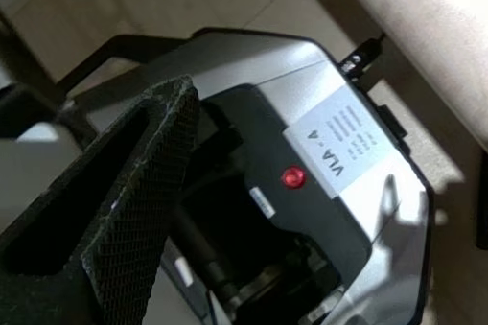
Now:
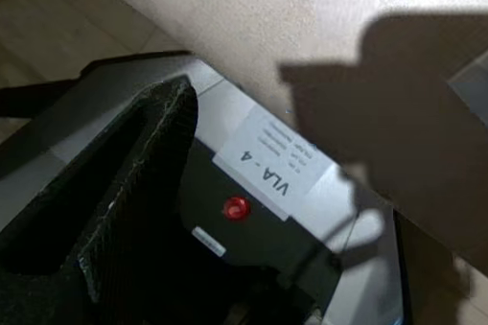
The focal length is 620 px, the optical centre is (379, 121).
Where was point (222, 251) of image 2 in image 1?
[272, 213]
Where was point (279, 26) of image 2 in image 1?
out of view
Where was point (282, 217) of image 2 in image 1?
[330, 195]
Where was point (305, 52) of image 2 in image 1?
out of view
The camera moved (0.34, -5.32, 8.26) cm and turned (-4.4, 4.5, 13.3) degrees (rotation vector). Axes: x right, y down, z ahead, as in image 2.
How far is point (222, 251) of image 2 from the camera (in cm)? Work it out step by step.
In image 1: (272, 213)
Lens distortion: small
Without the rotation = (272, 213) rotated by (4.4, -4.5, -13.3) degrees = (242, 194)
Disparity in y = 194 - 251 = -57 px
Pixels from centre = 194 - 121 = 73 px
Depth = (focal length * move down - pixels from centre * move ahead) / disparity = (620 * (-5.32) - 73 * 8.26) / (-57) = (-3298.4 - 602.98) / (-57) = -3901.38 / (-57) = 68.4 cm
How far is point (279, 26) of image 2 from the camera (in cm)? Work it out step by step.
In image 1: out of view, so can't triangulate
Depth ≈ 14.2 cm
